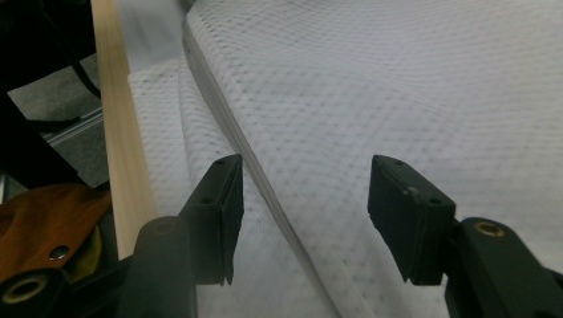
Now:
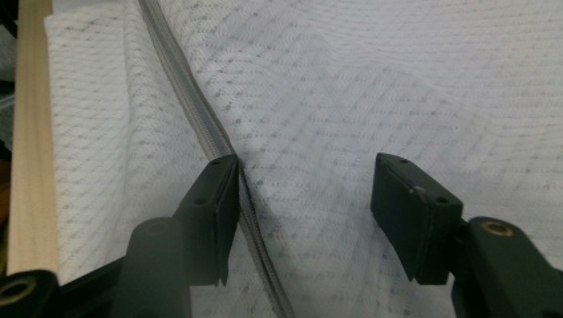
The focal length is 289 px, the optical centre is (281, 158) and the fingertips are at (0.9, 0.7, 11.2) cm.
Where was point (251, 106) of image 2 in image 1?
[272, 124]
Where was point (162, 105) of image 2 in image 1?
[210, 132]
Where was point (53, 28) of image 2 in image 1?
[135, 82]
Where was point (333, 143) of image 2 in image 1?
[336, 148]
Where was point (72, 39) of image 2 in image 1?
[148, 88]
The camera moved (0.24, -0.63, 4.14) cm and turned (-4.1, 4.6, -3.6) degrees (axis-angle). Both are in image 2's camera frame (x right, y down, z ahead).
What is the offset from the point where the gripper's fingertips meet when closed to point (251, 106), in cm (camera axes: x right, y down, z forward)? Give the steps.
Match in image 1: (272, 124)
Lens distortion: small
Corrected for the turn = (272, 124) rotated by (4.1, -4.6, 3.6) degrees = (251, 101)
Parallax in y = 101 − 106 = -5 px, too small to triangulate
Depth by eye ≈ 10.1 cm
Right of the camera = (x − centre x) × depth / focal length = (251 − 281) × 10.1 / 289 = -1.0 cm
Down from the camera = (y − centre y) × depth / focal length = (106 − 158) × 10.1 / 289 = -1.8 cm
Offset = (right, down, depth) − fingertips = (-1.0, -1.8, 10.1) − (0.9, 0.7, 11.2) = (-1.9, -2.5, -1.1) cm
Between the fingers? no
